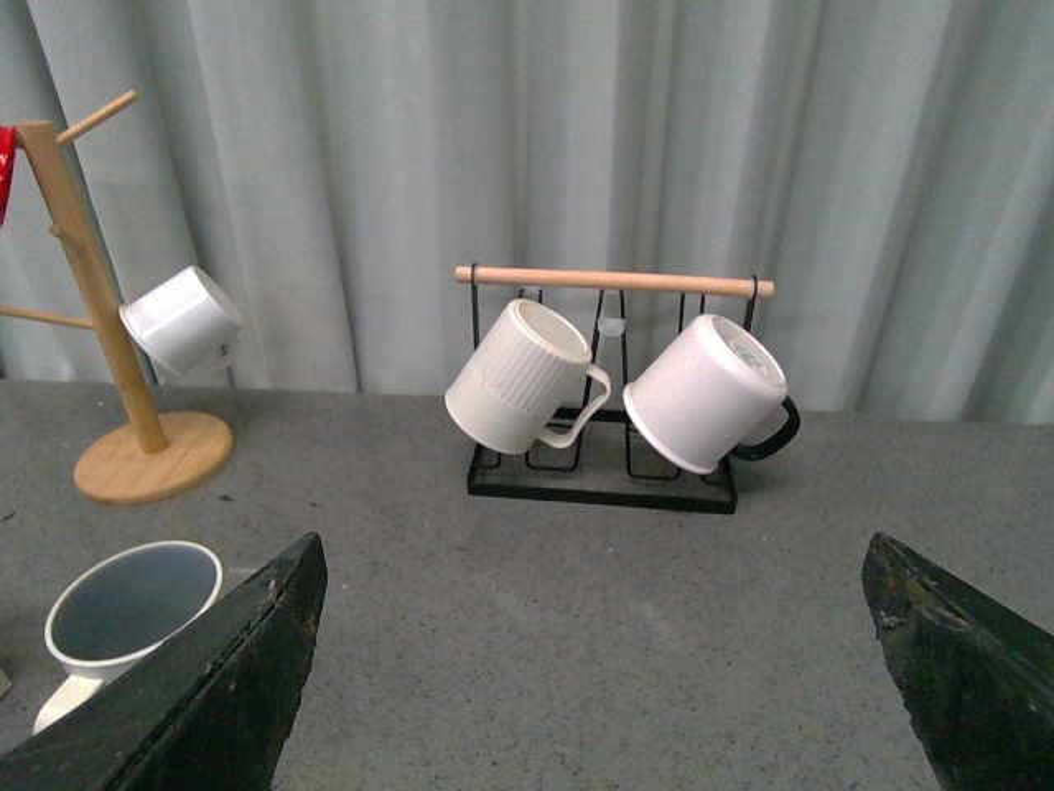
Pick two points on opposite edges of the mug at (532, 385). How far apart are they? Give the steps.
True span ~ 11.4 cm
Opposite edges: (489, 448), (574, 328)
Apparent span = sqrt((574 - 489)**2 + (448 - 328)**2) = 147 px
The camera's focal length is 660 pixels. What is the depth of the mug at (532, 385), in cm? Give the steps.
Distance from the camera = focal length * true span / apparent span = 660 * 11.4 / 147 = 51.2 cm
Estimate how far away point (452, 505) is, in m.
0.545
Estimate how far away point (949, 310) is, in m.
0.626
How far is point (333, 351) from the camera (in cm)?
68.8
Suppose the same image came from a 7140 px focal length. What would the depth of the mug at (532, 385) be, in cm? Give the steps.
Distance from the camera = focal length * true span / apparent span = 7140 * 11.4 / 147 = 553.7 cm
